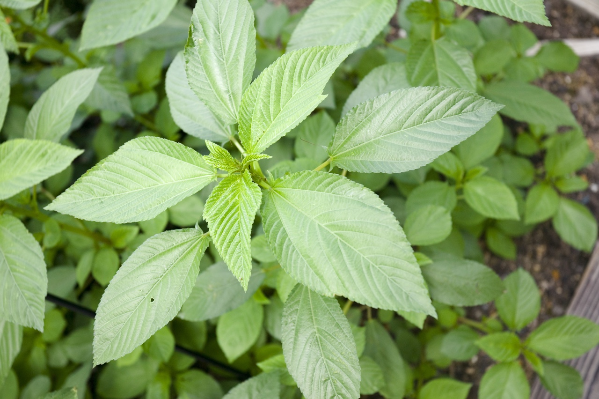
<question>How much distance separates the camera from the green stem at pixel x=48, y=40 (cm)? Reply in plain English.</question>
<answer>Depth: 59.7 cm.</answer>
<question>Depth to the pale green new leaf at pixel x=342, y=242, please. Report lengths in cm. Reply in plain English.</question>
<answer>Depth: 34.2 cm.</answer>
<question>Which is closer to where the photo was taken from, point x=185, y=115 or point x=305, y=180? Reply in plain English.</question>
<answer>Closer: point x=305, y=180</answer>
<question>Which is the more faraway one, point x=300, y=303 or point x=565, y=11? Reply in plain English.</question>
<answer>Probably point x=565, y=11.</answer>
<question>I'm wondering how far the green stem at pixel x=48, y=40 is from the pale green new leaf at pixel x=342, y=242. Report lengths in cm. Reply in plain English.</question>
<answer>Straight line: 46.1 cm.</answer>
